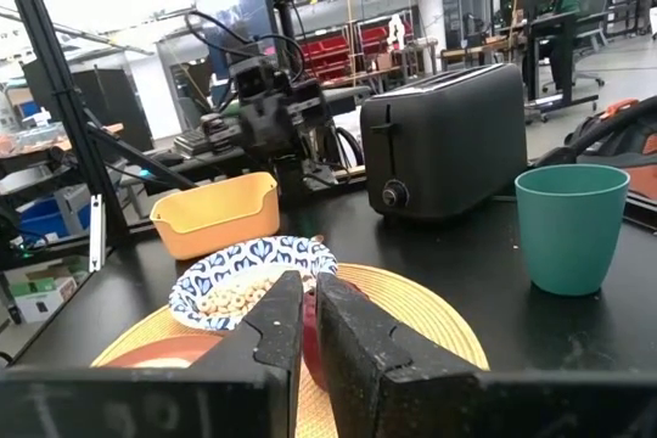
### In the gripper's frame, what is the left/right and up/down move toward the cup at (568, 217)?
right: 22.5cm; down: 5.1cm

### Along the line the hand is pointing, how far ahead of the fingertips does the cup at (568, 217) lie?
19.9cm

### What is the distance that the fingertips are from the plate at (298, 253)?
37.1cm

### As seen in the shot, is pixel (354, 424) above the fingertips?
no

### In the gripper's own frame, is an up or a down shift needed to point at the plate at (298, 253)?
down

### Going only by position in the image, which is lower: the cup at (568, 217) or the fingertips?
the fingertips

